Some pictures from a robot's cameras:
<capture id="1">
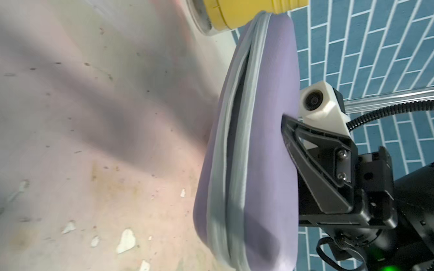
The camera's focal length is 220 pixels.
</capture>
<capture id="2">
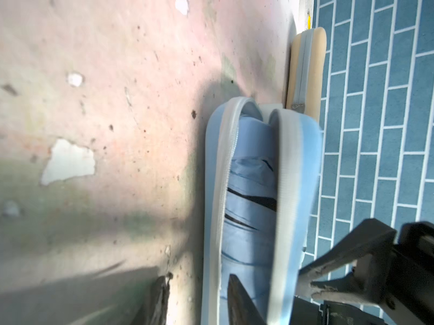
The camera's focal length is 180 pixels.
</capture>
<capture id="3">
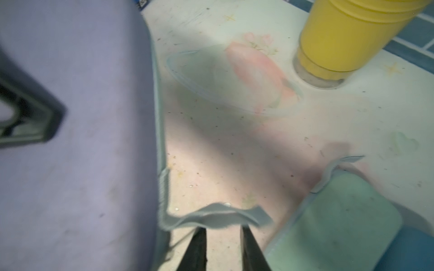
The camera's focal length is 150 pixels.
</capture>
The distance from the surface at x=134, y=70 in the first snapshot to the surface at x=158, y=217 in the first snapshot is fourteen centimetres.
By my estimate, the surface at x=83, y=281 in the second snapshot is six centimetres from the camera.
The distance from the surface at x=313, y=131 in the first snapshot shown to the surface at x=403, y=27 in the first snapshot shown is fifty-seven centimetres.
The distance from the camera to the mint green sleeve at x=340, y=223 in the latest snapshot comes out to seventeen centimetres.
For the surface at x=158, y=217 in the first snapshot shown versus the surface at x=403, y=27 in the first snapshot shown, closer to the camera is the surface at x=158, y=217 in the first snapshot shown.
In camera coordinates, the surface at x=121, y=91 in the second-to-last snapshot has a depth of seven centimetres.
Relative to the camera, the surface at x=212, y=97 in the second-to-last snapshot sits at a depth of thirteen centimetres.
